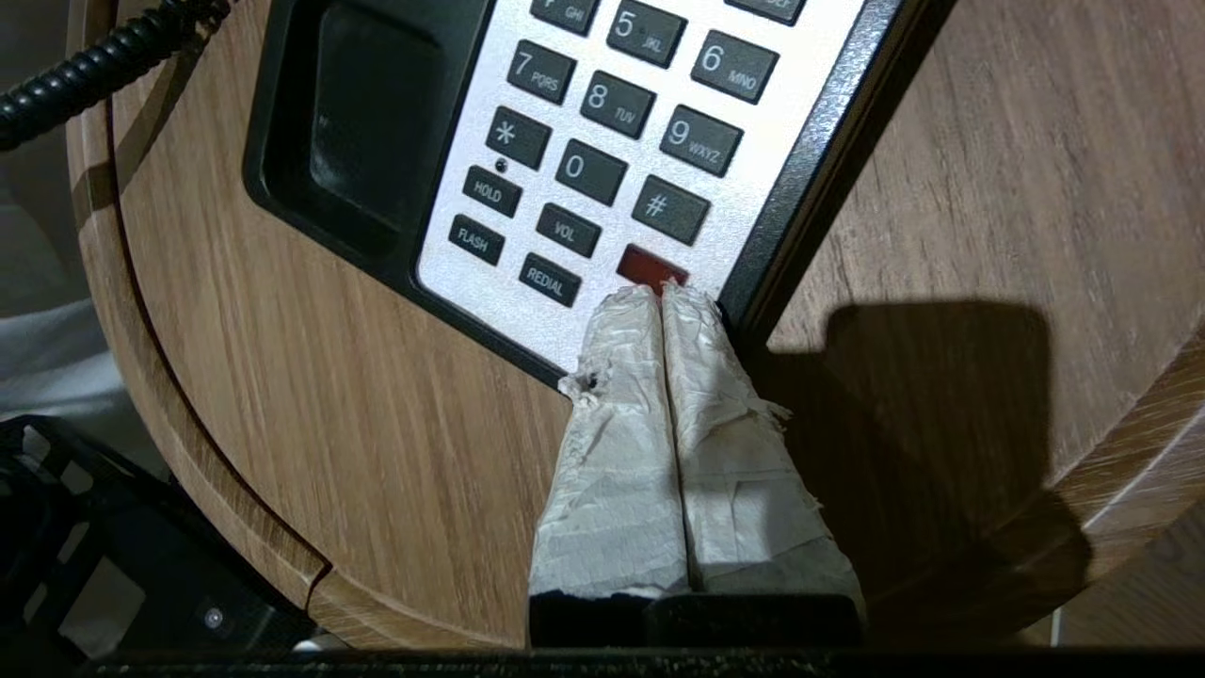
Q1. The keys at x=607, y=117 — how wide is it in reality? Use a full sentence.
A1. The width across the keys at x=607, y=117 works out to 0.010 m.

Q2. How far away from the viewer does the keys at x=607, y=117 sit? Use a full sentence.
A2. Seen from the camera, the keys at x=607, y=117 lies at a depth of 0.133 m.

